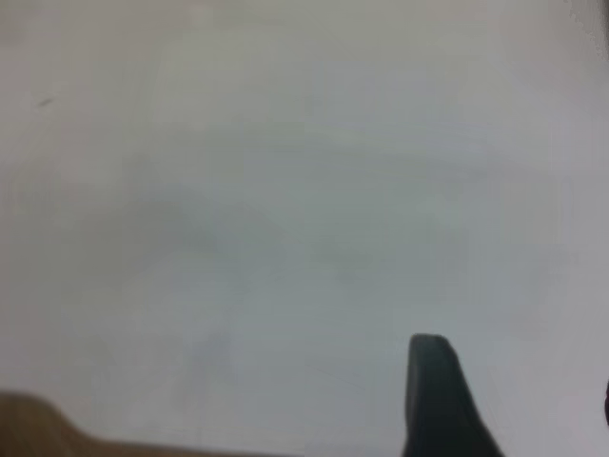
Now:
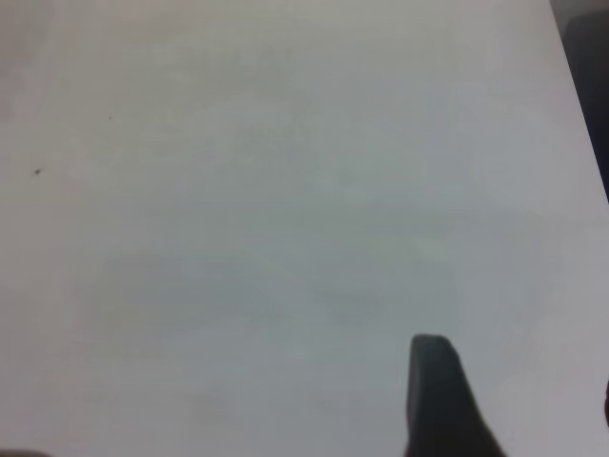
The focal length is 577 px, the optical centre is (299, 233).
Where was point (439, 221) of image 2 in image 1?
[452, 186]
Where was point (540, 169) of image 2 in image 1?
[560, 137]
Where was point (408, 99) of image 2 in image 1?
[429, 54]
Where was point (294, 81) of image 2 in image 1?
[310, 28]
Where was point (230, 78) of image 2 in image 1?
[243, 21]
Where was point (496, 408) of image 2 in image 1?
[496, 379]
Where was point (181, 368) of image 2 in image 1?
[181, 321]
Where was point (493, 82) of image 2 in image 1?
[519, 41]
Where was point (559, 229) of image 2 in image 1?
[575, 201]
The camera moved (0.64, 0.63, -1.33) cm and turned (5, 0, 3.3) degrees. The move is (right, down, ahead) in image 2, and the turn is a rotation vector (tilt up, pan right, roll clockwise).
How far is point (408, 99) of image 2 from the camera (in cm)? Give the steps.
Same point in image 1: (429, 54)
Lens distortion: small
Without the rotation = (429, 54) rotated by (-5, 0, -3.3) degrees = (417, 101)
Shift in x = 417 − 408 = 9 px, too small to triangulate
Depth ≈ 57.6 cm
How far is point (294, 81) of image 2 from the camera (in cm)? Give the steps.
Same point in image 1: (310, 28)
Lens distortion: small
Without the rotation = (310, 28) rotated by (-5, 0, -3.3) degrees = (300, 83)
Shift in x = 300 − 294 = 6 px, too small to triangulate
Depth ≈ 59.0 cm
